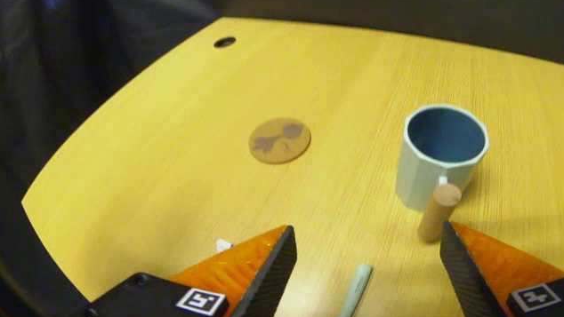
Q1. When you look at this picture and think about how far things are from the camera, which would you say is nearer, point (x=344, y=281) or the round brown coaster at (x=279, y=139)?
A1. point (x=344, y=281)

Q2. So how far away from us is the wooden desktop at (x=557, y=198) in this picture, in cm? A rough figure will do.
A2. 23 cm

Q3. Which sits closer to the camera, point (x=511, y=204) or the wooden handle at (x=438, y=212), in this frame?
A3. the wooden handle at (x=438, y=212)

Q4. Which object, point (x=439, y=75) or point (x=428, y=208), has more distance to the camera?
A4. point (x=439, y=75)

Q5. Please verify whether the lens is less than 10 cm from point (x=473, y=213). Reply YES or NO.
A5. NO

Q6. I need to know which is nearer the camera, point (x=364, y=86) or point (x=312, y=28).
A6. point (x=364, y=86)

